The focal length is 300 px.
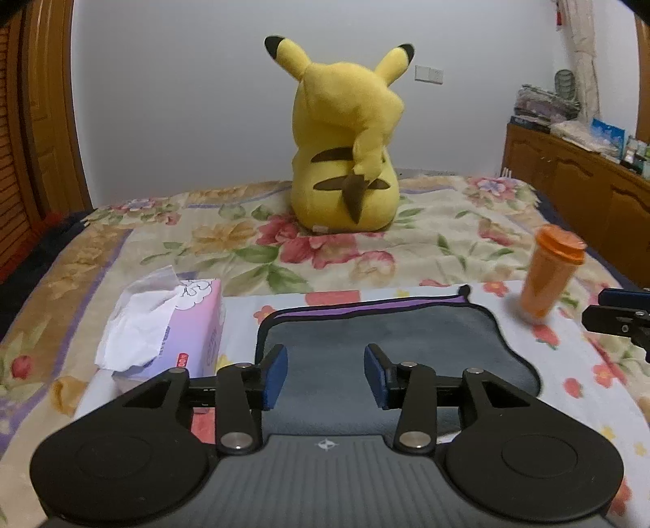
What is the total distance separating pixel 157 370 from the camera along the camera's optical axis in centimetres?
23.0

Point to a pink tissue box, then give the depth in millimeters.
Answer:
[179,325], 275 millimeters

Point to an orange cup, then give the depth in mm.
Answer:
[549,274], 326 mm

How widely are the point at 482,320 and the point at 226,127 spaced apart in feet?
4.81

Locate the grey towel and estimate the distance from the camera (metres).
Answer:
[382, 329], 0.356 metres

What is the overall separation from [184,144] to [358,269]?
4.390 feet

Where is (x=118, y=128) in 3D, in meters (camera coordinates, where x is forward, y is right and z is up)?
(1.178, -1.132, 0.827)

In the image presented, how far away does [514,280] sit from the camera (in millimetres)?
486

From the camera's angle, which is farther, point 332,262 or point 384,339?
point 332,262

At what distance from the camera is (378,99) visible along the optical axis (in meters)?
0.47

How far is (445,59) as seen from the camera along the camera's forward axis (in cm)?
123.4

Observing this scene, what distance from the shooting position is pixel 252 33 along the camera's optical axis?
1.06 metres

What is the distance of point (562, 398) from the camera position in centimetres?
26.1

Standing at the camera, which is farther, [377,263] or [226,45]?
[226,45]

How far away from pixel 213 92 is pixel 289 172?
0.60m

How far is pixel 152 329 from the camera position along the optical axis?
0.854ft

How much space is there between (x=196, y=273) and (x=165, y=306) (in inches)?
8.68

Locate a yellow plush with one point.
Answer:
[349, 138]

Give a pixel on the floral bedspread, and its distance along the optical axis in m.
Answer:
[427,244], 0.591 m

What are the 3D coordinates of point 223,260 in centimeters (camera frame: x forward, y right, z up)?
(53.5, -19.3, 3.9)

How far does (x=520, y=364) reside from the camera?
28.3 centimetres

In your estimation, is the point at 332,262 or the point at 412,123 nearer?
the point at 332,262
